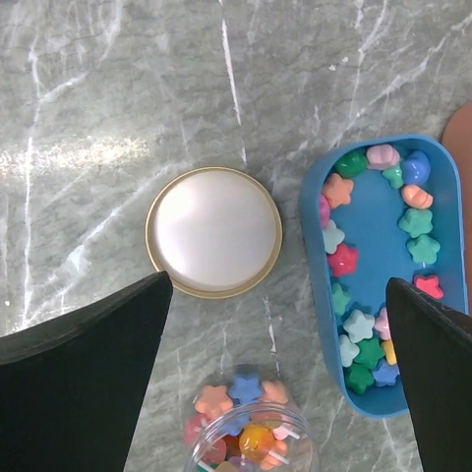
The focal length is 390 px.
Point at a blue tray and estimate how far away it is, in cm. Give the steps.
Position in the image: (368, 220)
Endpoints: (313, 288), (463, 265)
Apparent span = sqrt((463 - 313)^2 + (288 - 265)^2) = 152 px
True span ≈ 10.5 cm
Distance from the camera = focal length * true span / apparent span = 390 * 10.5 / 152 = 26.9 cm
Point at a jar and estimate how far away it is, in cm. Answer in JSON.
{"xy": [246, 408], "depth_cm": 22.6}
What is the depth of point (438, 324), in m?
0.096
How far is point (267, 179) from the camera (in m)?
0.259
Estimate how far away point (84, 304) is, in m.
0.241
